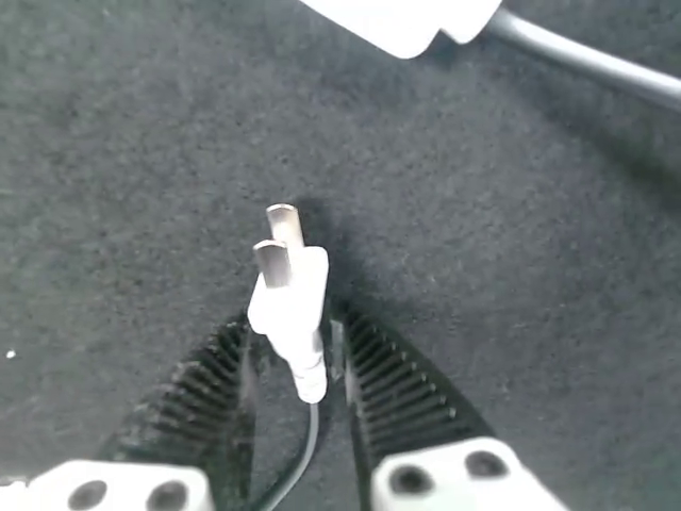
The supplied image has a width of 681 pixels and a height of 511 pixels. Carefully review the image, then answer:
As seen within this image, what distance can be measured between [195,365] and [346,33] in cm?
7.3

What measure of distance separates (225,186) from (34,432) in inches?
3.81

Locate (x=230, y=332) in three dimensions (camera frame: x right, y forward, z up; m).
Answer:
(-0.024, 0.114, -0.020)

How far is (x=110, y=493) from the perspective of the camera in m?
0.07

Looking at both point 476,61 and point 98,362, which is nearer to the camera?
point 476,61

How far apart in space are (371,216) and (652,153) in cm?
6.1

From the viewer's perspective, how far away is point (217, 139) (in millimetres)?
103

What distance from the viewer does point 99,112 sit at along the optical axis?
10.0 cm

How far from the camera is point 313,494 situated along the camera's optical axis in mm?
150

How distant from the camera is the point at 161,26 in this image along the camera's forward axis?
0.09m

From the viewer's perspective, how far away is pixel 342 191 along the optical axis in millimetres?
107

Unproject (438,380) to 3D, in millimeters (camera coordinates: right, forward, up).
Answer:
(21, 97, -26)

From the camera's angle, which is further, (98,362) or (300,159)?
(98,362)

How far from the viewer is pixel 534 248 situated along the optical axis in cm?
11.3

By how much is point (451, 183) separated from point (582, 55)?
0.111ft

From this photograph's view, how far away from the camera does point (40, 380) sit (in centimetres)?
13.1
